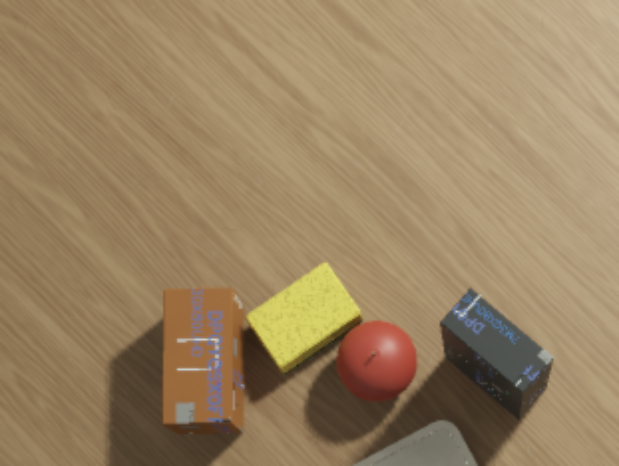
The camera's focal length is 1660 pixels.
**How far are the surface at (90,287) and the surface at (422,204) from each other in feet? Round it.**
1 foot

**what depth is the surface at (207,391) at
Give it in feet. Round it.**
5 feet

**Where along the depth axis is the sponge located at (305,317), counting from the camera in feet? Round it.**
5 feet

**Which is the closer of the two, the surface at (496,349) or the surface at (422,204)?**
The surface at (496,349)

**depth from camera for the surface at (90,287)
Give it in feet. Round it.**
5 feet

